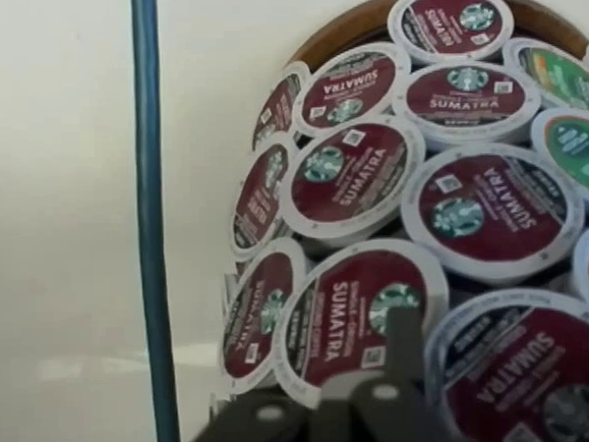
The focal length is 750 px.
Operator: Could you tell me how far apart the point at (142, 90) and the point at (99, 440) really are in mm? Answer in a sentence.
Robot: Taking depth into account, the point at (142, 90) and the point at (99, 440) are 288 mm apart.
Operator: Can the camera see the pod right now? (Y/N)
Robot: Y
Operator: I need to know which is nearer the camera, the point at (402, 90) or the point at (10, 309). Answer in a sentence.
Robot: Comparing the point at (402, 90) and the point at (10, 309), the smaller distance from the camera belongs to the point at (402, 90).
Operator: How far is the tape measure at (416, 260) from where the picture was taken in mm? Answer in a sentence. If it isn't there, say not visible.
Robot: not visible
